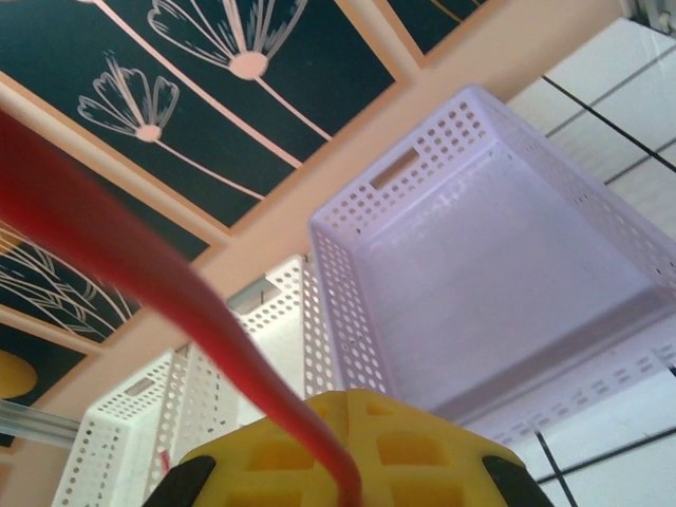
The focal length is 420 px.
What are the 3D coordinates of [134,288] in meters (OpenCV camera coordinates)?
(-0.017, 0.003, 0.035)

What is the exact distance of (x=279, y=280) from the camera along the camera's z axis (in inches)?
20.92

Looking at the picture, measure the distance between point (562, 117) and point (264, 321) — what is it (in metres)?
0.444

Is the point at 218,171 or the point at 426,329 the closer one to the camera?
the point at 426,329

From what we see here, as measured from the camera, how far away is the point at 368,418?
0.075 metres

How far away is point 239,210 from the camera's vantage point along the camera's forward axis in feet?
1.955

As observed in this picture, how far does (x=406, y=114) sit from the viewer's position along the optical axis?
1.756 feet

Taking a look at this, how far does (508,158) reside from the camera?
0.469 m

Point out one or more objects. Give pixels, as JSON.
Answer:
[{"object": "red cable", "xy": [223, 350]}]

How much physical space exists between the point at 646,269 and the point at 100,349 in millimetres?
803

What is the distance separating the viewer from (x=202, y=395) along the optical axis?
533mm

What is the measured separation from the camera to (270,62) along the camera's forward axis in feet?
1.553

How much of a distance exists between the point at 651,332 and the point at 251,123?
1.483 feet

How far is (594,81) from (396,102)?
218mm

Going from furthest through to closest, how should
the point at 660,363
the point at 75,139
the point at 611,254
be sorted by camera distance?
1. the point at 75,139
2. the point at 611,254
3. the point at 660,363

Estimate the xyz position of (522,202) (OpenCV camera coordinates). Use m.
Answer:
(0.189, -0.057, 0.425)

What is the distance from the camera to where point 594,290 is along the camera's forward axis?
334 millimetres

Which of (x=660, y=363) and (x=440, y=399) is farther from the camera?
(x=440, y=399)
